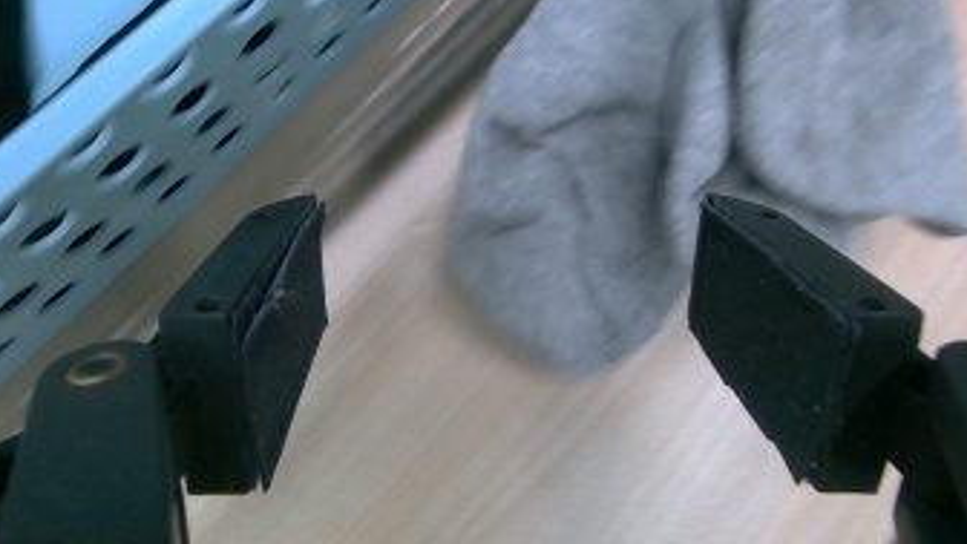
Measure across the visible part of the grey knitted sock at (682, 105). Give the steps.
Physical size ≈ 12.3 cm
Edges: (462, 187), (945, 8)
Size in the image = √((945 - 462)² + (187 - 8)²) = 515 px
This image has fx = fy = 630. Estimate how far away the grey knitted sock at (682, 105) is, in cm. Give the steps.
Depth = focal length × physical size / size in the image = 630 × 12.3 / 515 = 15.0 cm
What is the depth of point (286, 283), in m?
0.083
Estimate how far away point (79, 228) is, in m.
0.104
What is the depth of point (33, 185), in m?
0.071
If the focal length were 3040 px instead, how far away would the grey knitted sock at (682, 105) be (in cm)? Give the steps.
Depth = focal length × physical size / size in the image = 3040 × 12.3 / 515 = 72.6 cm
